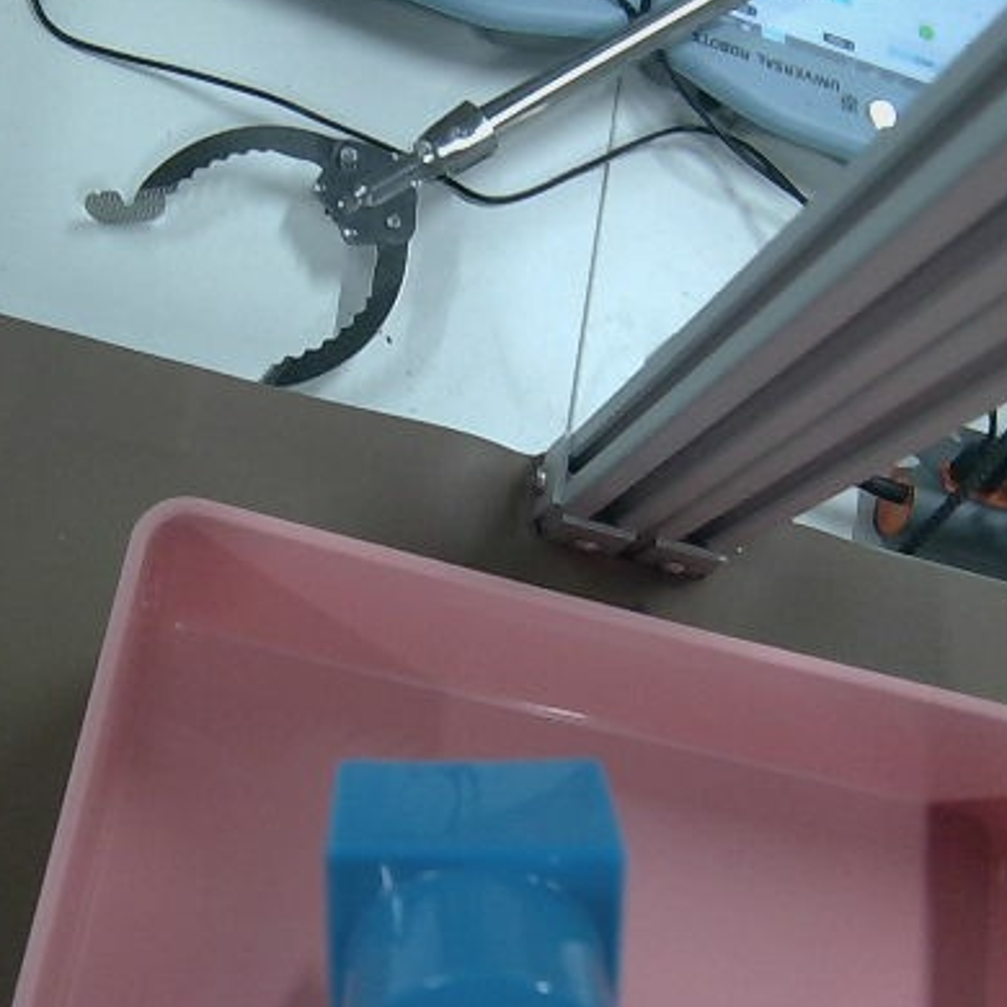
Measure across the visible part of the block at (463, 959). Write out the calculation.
Real size ~ 4.0 cm
Opposite edges: (329, 959), (618, 959)
Size in pixels = 618 - 329 = 289 px
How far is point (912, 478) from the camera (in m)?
0.555
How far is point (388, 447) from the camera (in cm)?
41.4
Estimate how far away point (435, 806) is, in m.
0.175
